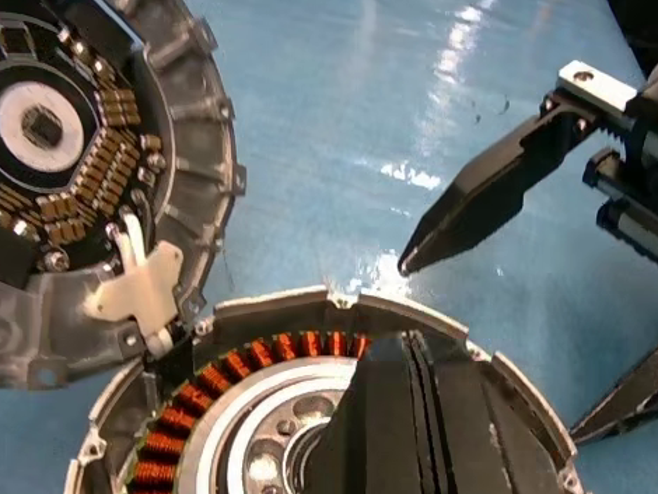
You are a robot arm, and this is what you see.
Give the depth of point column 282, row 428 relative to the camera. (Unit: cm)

10.6 cm

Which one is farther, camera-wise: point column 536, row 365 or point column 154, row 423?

point column 536, row 365

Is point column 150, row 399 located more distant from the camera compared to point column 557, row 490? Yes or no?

yes

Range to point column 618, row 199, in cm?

17.2 cm

